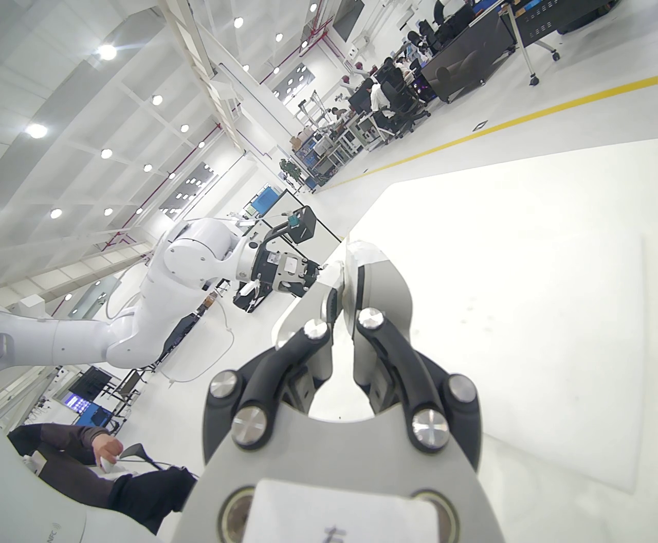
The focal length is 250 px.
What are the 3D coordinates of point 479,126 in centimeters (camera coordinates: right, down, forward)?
(146.6, -135.4, 244.9)

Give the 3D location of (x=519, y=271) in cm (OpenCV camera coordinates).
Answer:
(20.1, 1.3, 26.5)

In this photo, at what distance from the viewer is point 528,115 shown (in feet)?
6.23

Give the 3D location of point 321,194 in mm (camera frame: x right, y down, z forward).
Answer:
(-334, -1643, 6190)

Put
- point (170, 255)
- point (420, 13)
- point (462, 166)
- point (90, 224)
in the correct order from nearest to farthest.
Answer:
1. point (170, 255)
2. point (462, 166)
3. point (420, 13)
4. point (90, 224)

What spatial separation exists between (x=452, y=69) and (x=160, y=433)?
6.39 meters

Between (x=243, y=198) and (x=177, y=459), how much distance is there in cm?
533.4

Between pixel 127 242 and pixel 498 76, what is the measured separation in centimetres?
778.4

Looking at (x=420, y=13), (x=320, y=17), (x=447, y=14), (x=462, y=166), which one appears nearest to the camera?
(x=462, y=166)

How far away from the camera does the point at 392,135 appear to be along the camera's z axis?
5077 mm

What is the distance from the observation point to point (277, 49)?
545.7cm

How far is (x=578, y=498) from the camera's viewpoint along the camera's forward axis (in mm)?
130

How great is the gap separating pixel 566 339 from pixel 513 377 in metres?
0.05

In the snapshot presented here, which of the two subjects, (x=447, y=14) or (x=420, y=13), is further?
(x=420, y=13)

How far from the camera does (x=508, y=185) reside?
36.9 cm

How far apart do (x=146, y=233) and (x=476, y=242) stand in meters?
7.16

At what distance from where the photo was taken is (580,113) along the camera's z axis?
4.711ft

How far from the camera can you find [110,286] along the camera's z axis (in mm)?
5130

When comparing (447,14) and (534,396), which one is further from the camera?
(447,14)

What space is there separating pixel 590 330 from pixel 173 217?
707.7 cm

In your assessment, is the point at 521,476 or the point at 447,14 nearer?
the point at 521,476

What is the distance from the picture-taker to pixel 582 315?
0.639 feet

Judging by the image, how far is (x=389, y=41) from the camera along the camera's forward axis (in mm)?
5218
